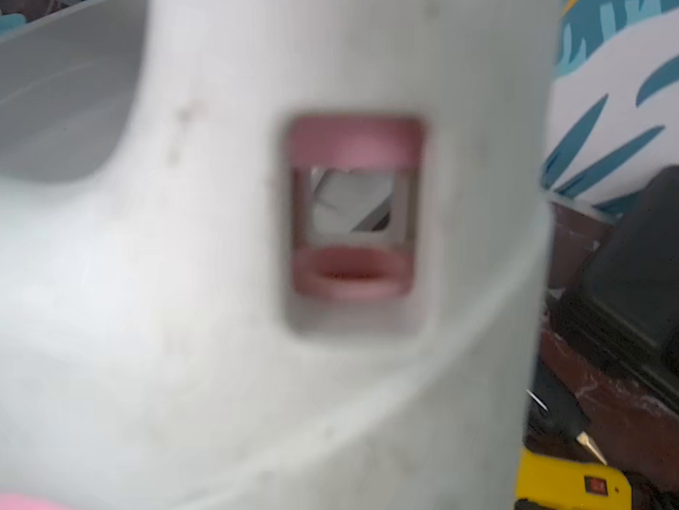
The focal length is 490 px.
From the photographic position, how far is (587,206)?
0.521m

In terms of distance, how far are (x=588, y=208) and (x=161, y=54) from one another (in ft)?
1.792

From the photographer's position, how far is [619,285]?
37.2 centimetres

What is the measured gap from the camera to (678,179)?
17.13 inches

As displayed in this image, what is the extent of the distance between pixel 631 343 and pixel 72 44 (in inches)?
20.79

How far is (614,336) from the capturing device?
0.368 meters

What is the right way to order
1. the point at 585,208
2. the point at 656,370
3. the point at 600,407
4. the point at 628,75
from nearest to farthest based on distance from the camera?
the point at 656,370 < the point at 600,407 < the point at 628,75 < the point at 585,208

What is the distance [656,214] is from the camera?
1.347 feet

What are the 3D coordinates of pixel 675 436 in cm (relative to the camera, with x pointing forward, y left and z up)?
(38.2, -26.4, -13.4)

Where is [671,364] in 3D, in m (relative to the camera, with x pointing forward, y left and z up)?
(0.362, -0.246, -0.076)

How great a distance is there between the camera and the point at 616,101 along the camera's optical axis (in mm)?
443

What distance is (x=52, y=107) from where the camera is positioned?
46.8 centimetres

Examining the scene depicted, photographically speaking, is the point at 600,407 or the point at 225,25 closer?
the point at 225,25

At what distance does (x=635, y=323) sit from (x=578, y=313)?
0.039 meters

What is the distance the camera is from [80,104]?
0.487 meters

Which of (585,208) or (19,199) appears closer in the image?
(19,199)

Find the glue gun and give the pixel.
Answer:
(330, 410)
